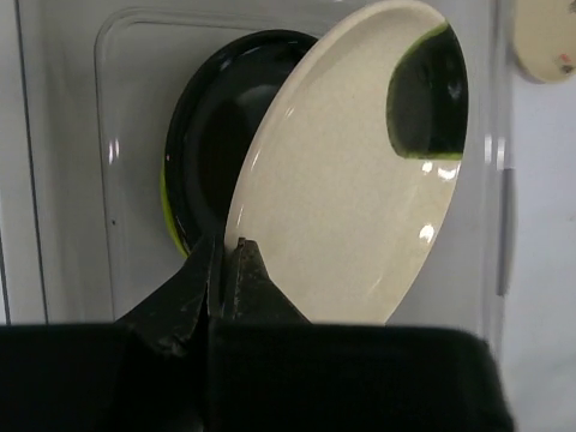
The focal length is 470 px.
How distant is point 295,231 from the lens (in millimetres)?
184

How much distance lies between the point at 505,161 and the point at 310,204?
0.361 meters

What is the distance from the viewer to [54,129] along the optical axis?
24.7 cm

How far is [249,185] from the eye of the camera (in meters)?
0.134

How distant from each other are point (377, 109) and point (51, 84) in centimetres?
17.4

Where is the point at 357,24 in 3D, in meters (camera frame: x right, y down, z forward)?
(0.022, -0.062, 0.152)

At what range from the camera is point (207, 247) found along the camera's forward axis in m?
0.128

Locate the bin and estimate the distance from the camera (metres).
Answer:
(59,142), 0.250 metres

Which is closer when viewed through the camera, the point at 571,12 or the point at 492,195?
the point at 492,195

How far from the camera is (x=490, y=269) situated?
34.6cm

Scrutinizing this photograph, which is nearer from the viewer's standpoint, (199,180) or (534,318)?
(199,180)

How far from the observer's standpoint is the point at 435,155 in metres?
0.228

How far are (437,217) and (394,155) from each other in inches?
1.69

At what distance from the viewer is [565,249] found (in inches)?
22.35

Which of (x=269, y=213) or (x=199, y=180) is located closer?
(x=269, y=213)

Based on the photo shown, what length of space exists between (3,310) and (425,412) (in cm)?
27.5

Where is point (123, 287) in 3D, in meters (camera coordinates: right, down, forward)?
(-0.101, 0.044, 0.283)

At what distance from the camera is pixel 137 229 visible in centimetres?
28.3

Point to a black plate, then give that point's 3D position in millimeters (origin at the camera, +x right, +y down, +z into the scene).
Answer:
(215, 131), at (-42, -48, 266)

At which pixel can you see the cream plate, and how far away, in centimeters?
(346, 191), 20.0 centimeters
